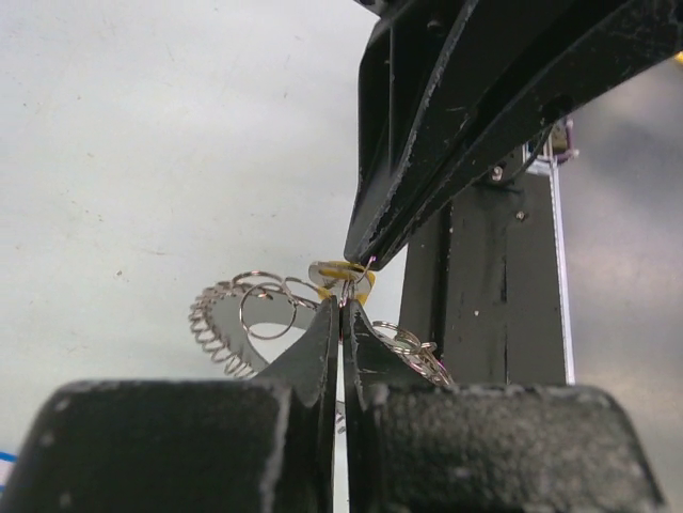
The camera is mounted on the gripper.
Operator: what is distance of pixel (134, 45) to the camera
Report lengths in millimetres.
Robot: 475 mm
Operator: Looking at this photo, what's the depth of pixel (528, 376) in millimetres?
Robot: 372 mm
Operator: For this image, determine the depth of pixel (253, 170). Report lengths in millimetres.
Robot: 426 mm
